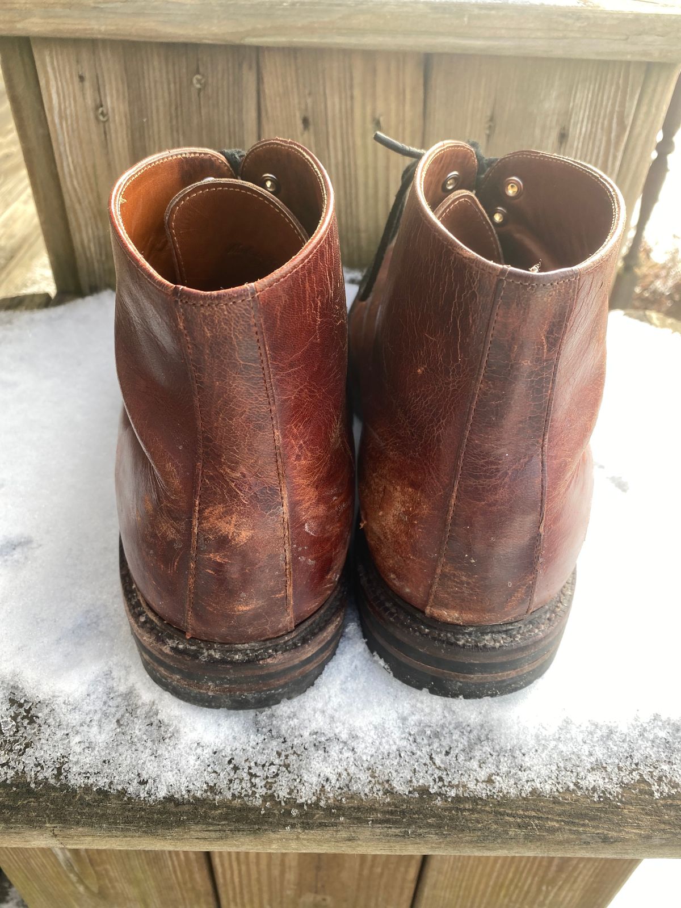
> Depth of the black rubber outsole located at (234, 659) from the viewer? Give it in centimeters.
35.7 centimeters.
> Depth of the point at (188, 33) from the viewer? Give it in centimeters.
47.1 centimeters.
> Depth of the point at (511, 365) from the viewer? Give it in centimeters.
30.9 centimeters.
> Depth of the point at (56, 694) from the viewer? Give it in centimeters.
38.0 centimeters.
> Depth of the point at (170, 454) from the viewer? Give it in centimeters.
32.8 centimeters.
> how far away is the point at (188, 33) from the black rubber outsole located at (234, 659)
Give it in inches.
11.8 inches.
